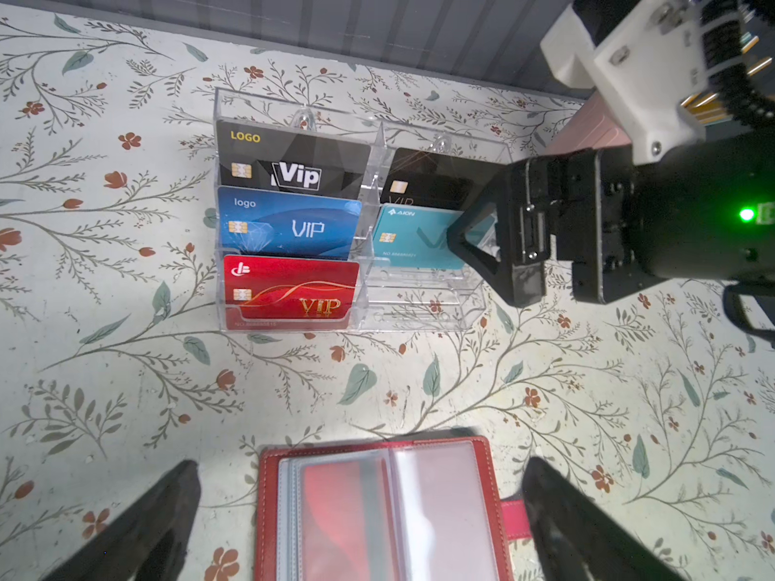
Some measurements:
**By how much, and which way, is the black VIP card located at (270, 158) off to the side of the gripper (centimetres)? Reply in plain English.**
For the black VIP card located at (270, 158): 5cm left.

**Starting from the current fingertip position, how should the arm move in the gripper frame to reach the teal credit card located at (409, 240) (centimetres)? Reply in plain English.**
Should be 4cm right, 1cm up and 17cm forward.

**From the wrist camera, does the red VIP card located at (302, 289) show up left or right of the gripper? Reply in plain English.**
Confirmed: left.

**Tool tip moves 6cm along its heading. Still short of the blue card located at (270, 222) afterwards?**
yes

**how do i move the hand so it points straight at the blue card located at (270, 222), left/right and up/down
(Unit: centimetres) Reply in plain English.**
Translate 5cm left and 3cm up.

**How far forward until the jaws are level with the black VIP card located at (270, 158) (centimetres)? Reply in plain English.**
Roughly 14cm.

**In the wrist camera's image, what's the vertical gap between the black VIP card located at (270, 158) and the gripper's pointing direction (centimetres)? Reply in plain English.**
Approximately 7cm up.

